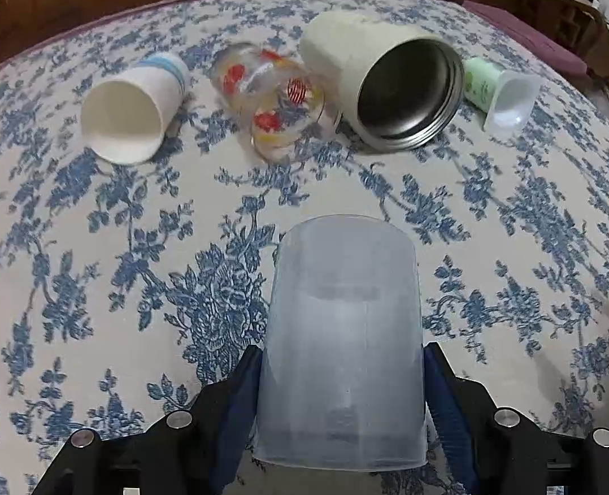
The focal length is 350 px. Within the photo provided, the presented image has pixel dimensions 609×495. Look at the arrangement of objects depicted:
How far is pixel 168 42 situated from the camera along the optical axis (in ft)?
1.219

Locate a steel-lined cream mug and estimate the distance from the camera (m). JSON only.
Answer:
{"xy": [390, 78], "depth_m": 0.241}

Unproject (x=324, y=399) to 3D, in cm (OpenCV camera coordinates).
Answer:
(0.5, 4.1, 8.8)

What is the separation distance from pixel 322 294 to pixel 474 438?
2.34 inches

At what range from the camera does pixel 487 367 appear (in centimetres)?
15.4

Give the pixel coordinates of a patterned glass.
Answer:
(277, 106)

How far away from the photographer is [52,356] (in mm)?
149

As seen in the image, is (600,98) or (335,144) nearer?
(335,144)

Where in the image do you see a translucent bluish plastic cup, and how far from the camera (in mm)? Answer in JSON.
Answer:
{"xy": [345, 349], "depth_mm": 94}

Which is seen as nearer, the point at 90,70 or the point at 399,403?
the point at 399,403

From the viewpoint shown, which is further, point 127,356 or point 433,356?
point 127,356

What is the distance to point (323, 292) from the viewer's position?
10.4cm

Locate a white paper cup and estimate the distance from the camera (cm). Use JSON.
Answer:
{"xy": [133, 112], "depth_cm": 20.8}

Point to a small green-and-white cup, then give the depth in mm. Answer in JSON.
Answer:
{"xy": [500, 92], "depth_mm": 249}

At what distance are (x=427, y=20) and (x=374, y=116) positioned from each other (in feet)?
1.317

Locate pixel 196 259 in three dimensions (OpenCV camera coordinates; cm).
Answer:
(-6.1, 0.6, 18.7)

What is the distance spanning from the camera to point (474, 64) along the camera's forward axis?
269 mm

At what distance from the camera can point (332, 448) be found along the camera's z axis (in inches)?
3.23

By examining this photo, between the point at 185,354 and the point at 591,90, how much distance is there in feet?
6.066

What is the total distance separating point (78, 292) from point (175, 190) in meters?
0.091

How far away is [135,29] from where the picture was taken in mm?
421

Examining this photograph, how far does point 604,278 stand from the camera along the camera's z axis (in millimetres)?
187
